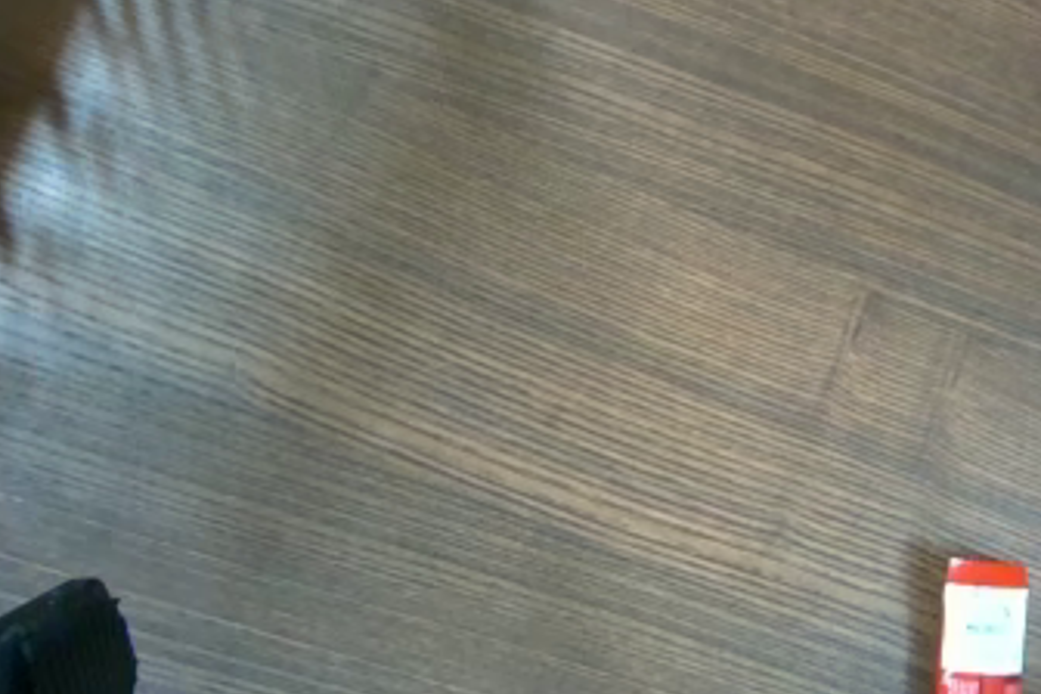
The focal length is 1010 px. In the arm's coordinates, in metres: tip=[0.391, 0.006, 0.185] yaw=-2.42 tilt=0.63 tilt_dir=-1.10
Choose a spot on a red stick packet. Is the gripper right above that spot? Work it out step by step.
Red stick packet: at (986, 590)
Where the gripper would land: (501, 496)
Error right in the image: about 0.150 m
Error up in the image: about -0.028 m
Image right, in the arm's axes = (cos(yaw), sin(yaw)) = (cos(-2.42), sin(-2.42)) = (-0.751, -0.661)
Image up, in the arm's axes = (-sin(yaw), cos(yaw)) = (0.661, -0.751)
Move = error right * image right + error up * image up = 0.150 * (-0.751, -0.661) + (-0.028) * (0.661, -0.751) = (-0.131, -0.078) m
Target = tip + move = (0.391, 0.006) + (-0.131, -0.078) = (0.260, -0.072) m
Length of the move = sqrt((-0.131)^2 + (-0.078)^2) = 0.152 m
Lined up (within 0.02 m)? 0.152 >= 0.02, so no
